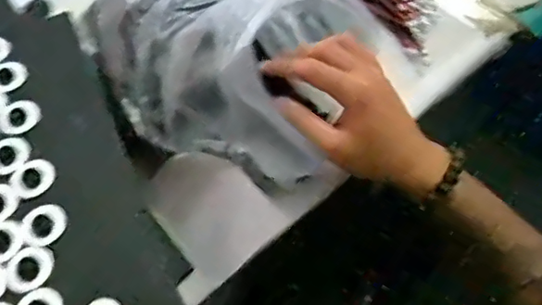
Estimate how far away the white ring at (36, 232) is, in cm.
38.3
